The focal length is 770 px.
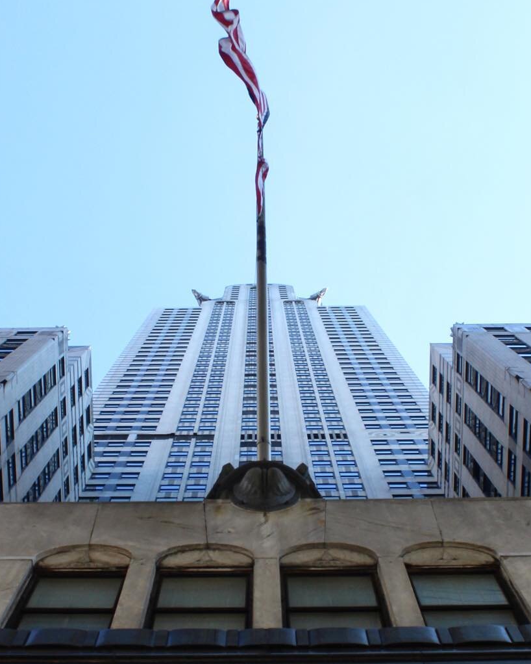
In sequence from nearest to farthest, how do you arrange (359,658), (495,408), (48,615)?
(359,658) → (48,615) → (495,408)

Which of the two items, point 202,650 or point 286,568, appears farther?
point 286,568

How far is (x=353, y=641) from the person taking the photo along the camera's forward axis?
10.7m

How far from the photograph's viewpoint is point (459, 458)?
6085cm

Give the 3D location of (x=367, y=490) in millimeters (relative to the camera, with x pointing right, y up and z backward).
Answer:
(10070, -15797, -76826)

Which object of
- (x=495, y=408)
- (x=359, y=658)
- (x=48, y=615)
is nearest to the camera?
(x=359, y=658)

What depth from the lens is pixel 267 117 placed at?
16030mm

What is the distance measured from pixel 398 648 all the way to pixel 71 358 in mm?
59724

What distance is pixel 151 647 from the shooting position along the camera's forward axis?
421 inches

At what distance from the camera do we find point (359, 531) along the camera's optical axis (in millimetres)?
14218

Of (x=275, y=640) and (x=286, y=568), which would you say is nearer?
(x=275, y=640)

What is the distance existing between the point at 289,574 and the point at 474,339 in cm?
4556

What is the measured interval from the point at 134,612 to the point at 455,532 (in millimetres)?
6035

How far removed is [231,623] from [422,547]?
12.7 feet

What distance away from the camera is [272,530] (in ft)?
46.9

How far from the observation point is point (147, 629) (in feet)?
36.9

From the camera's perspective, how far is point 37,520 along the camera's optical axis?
1485 centimetres

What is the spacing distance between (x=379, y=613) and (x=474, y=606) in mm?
1610

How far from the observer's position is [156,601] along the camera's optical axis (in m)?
12.9

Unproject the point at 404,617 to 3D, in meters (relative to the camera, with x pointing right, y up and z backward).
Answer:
(2.18, -4.48, -12.17)

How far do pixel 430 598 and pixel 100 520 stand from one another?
625 centimetres

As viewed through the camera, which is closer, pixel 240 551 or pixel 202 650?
pixel 202 650

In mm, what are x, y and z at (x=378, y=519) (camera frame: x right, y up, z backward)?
(2124, -3546, -14626)
